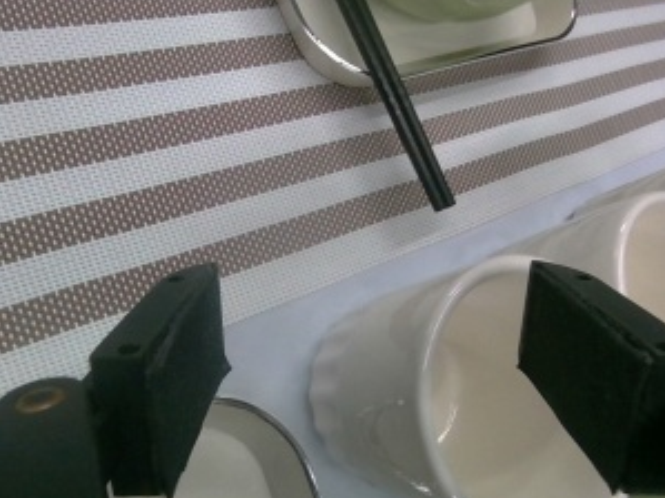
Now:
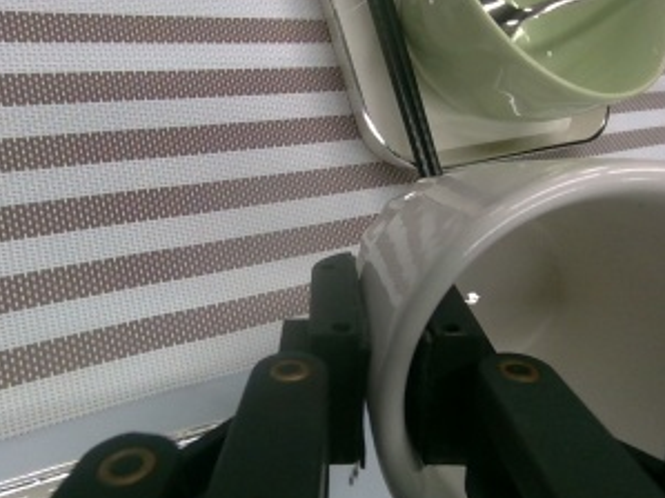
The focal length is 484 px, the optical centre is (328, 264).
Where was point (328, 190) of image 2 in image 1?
[272, 118]
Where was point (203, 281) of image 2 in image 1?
[132, 237]
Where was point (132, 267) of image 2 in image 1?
[38, 229]
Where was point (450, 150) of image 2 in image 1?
[409, 63]
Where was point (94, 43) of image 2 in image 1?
out of view
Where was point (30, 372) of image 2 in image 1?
out of view
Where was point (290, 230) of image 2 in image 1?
[232, 168]
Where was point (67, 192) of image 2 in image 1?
out of view
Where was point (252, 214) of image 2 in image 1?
[183, 153]
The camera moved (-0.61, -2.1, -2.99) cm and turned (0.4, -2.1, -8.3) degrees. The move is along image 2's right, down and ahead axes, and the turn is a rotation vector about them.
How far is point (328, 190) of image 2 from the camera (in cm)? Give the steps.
Match in image 1: (272, 118)
Lens distortion: small
With the camera's turn undone = (272, 118) rotated by (-0.4, 2.1, 8.3) degrees = (311, 117)
Shift in y = 117 - 190 = -73 px
Pixels from centre = 117 - 264 = -147 px
Depth = (focal length * move down - pixels from centre * move ahead) / shift = (484 * (-2.1) - (-147) * (-2.99)) / (-73) = (-1016.4 - 439.53) / (-73) = -1455.93 / (-73) = 19.9 cm
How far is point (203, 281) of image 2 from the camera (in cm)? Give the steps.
Match in image 1: (132, 237)
Lens distortion: small
With the camera's turn undone = (132, 237) rotated by (-0.4, 2.1, 8.3) degrees = (158, 214)
Shift in y = 214 - 281 = -67 px
Pixels from centre = 214 - 264 = -50 px
Depth = (focal length * move down - pixels from centre * move ahead) / shift = (484 * (-2.1) - (-50) * (-2.99)) / (-67) = (-1016.4 - 149.5) / (-67) = -1165.9 / (-67) = 17.4 cm
